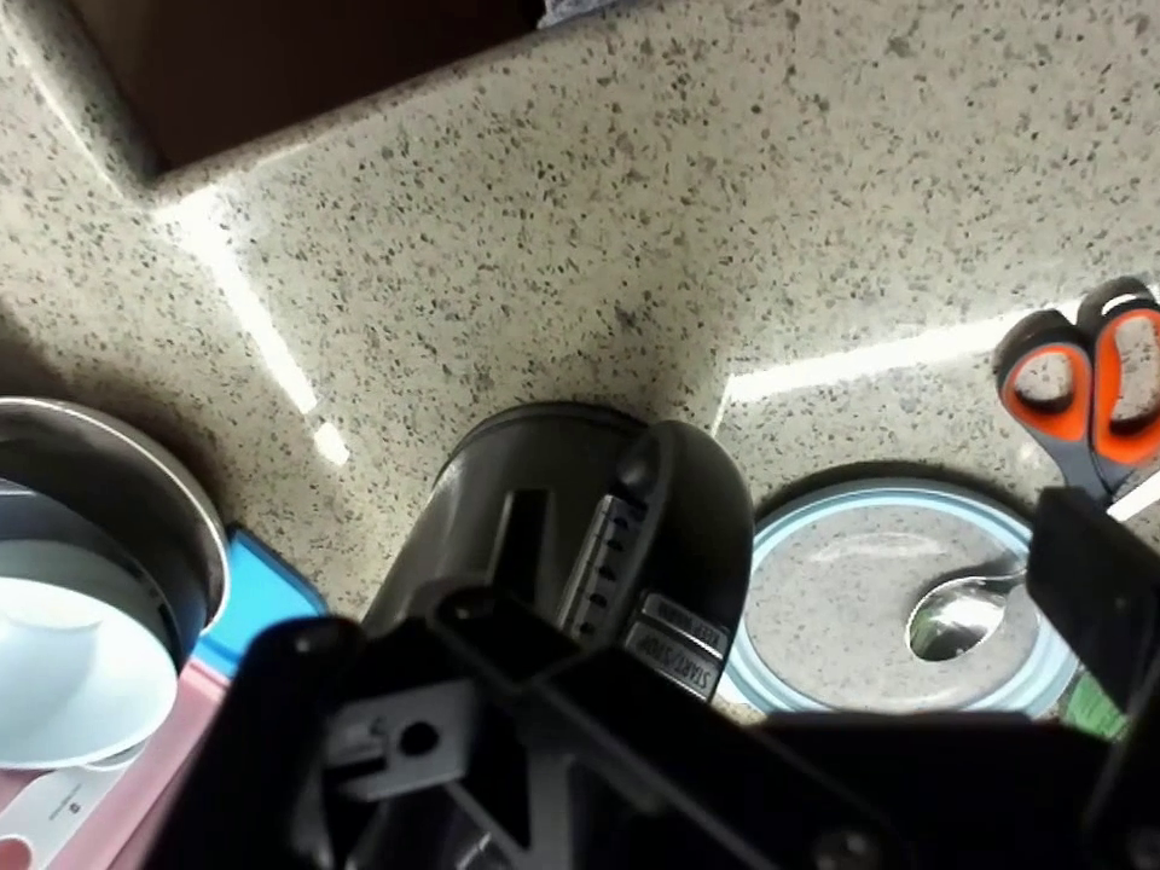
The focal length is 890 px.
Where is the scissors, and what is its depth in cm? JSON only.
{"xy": [1097, 448], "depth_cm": 38.9}
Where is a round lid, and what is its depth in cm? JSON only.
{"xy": [862, 545], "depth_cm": 45.4}
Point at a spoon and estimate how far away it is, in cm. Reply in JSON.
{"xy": [958, 612], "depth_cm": 45.1}
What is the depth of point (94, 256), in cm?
43.9
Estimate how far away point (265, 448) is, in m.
0.48
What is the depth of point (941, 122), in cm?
34.3
